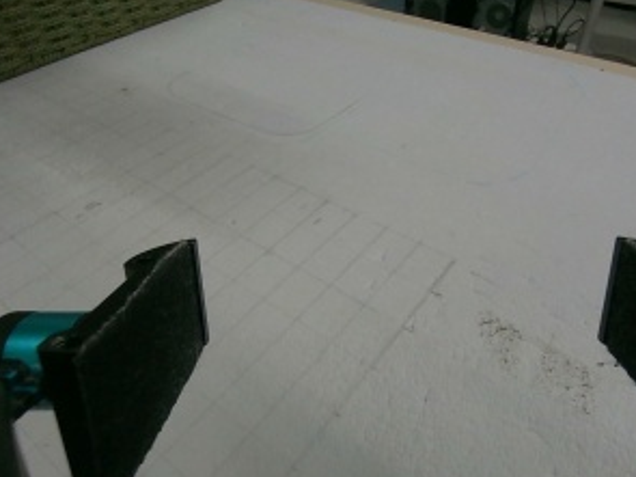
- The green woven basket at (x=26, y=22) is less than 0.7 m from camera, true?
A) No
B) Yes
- B
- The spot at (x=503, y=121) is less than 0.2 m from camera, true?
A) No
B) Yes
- A
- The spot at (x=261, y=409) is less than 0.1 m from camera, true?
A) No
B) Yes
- A
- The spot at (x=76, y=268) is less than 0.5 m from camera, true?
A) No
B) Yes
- B
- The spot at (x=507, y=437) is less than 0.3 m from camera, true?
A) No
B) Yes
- B
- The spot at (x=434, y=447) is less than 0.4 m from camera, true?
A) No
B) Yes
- B
